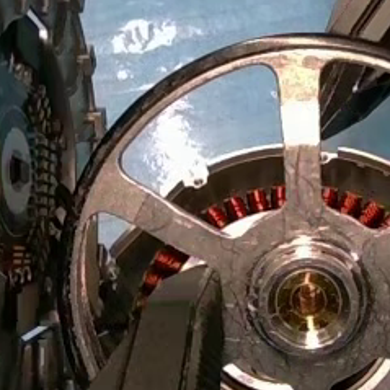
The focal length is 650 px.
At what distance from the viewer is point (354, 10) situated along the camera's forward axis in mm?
186

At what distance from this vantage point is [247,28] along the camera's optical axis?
267mm

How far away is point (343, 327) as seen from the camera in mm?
97

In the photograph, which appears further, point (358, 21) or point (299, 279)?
point (358, 21)

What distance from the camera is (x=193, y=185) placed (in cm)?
14.9

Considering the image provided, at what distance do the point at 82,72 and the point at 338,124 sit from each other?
0.08 metres

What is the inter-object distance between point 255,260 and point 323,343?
17mm

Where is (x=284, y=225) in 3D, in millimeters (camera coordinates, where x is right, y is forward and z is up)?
(15, 102, -5)

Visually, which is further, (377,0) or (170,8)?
(170,8)

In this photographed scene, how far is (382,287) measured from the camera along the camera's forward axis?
9.7cm

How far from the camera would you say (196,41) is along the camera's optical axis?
0.27m

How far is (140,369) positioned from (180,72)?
52 millimetres

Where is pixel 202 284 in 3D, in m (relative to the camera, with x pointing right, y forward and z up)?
(0.001, 0.089, -0.013)

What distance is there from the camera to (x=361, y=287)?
9.7 cm

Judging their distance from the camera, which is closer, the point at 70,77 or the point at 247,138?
the point at 70,77

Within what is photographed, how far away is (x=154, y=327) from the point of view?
79 millimetres

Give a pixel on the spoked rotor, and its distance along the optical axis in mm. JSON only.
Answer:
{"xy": [300, 149], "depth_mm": 102}

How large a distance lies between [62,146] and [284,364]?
6.6cm
